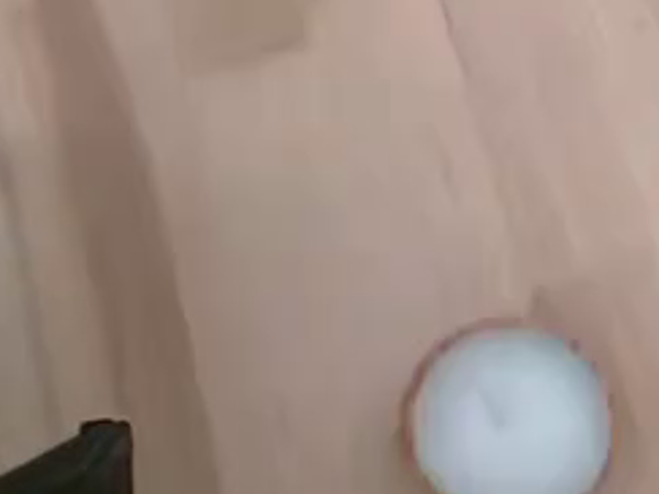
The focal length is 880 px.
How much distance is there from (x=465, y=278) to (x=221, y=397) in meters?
0.089

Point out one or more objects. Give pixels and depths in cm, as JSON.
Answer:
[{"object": "small white candle", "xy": [505, 422], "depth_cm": 24.5}]

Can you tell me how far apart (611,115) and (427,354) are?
0.336ft

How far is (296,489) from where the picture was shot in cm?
27.6

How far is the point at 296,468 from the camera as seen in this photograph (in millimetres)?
278

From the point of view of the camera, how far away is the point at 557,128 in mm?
298

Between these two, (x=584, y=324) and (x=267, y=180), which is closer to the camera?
(x=584, y=324)

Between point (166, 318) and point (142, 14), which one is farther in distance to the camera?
point (142, 14)

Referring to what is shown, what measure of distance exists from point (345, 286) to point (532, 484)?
90mm

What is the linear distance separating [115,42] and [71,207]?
6.2 cm

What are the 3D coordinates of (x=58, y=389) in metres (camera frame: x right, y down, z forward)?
(-0.090, 0.048, 0.292)

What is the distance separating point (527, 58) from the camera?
306 mm

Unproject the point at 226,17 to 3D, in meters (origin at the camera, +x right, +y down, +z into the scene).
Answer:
(-0.036, -0.081, 0.321)

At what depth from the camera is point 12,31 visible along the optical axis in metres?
0.328

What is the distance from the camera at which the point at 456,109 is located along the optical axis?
0.303 metres

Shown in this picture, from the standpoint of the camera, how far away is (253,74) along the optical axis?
31.4cm

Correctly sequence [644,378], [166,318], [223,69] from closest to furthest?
[644,378] < [166,318] < [223,69]

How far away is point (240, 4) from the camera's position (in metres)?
0.322
